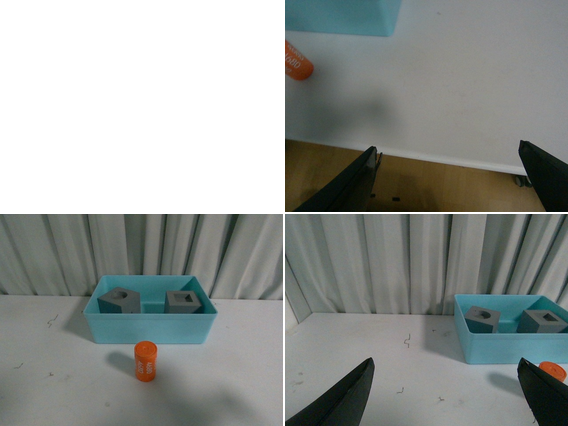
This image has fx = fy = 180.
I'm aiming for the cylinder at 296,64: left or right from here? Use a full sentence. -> In this image, the cylinder at 296,64 sits on the gripper's left.
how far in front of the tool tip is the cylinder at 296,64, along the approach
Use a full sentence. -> The fingertips would come level with the cylinder at 296,64 after a forward move of 22.0 cm.
